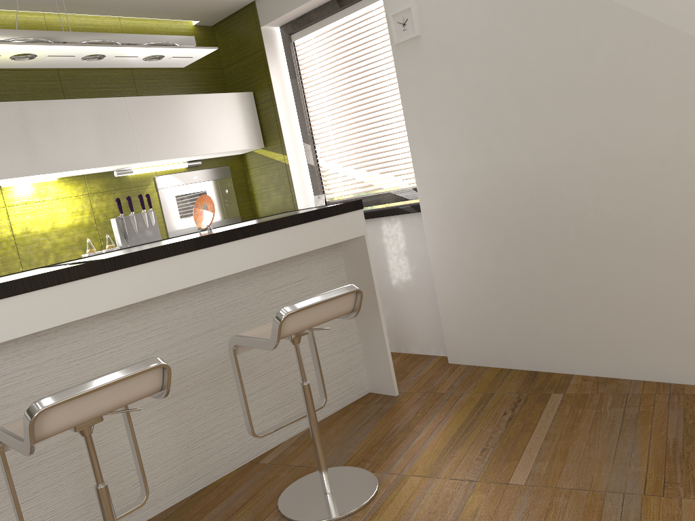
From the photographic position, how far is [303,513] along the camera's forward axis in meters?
2.35

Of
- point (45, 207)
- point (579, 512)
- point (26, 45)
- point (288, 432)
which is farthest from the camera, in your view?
point (45, 207)

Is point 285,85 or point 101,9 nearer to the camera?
point 101,9

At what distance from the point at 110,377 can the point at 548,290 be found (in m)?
2.34

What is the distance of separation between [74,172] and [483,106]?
8.28 feet

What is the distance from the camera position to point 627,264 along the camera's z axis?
2.90 metres

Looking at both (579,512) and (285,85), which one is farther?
(285,85)

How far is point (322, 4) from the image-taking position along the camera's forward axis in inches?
165

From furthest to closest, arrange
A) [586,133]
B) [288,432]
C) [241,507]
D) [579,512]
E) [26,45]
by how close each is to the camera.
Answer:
[288,432]
[586,133]
[241,507]
[26,45]
[579,512]

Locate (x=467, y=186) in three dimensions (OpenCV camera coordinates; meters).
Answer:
(0.68, -0.42, 3.42)

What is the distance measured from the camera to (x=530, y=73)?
301 centimetres

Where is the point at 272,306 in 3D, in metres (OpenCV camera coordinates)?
(-0.39, 0.24, 3.09)

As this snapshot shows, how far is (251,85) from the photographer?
15.3 ft

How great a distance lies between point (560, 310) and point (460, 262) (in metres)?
0.65

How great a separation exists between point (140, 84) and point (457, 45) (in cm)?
237

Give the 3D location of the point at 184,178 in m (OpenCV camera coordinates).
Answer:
(-1.24, -0.62, 4.56)

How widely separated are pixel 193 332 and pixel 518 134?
1.91 m

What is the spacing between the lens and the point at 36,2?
3650 mm

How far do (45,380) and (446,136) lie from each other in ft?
7.76

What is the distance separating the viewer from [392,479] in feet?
8.19

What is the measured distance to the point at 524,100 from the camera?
10.1 ft

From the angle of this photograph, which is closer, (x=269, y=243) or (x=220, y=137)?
(x=269, y=243)

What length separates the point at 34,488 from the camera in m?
2.27
